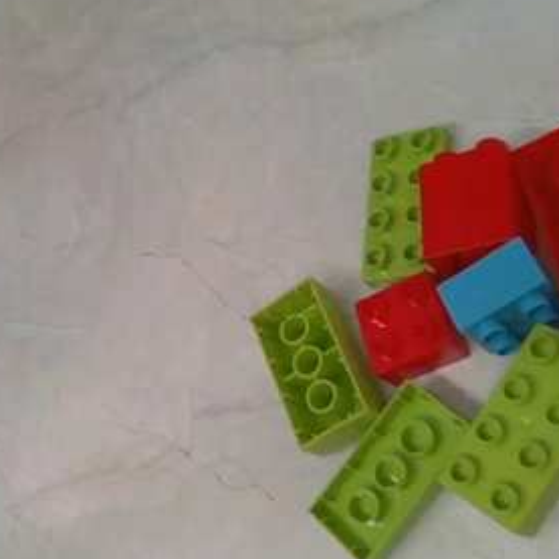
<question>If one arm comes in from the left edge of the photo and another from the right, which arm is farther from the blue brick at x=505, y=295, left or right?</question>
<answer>left</answer>
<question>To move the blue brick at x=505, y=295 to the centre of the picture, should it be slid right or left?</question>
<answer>left</answer>
